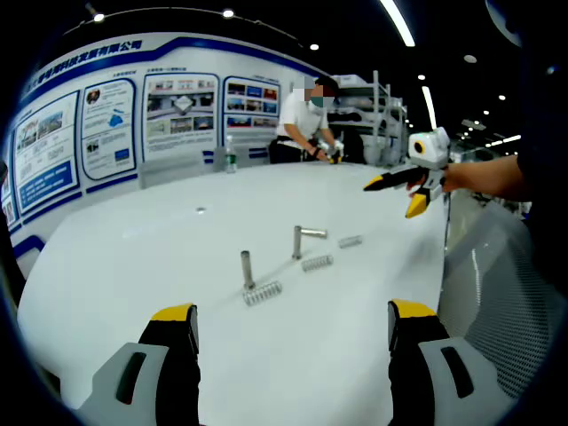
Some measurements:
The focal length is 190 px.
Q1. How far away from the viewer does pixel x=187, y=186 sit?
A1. approximately 79.0 centimeters

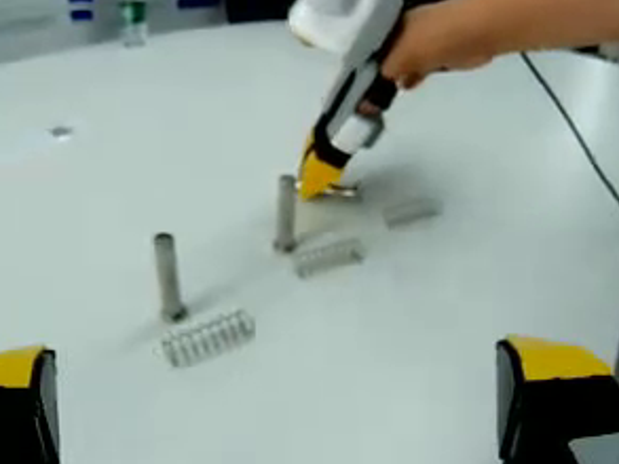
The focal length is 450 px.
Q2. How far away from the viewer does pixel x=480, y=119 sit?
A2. approximately 62.4 centimeters

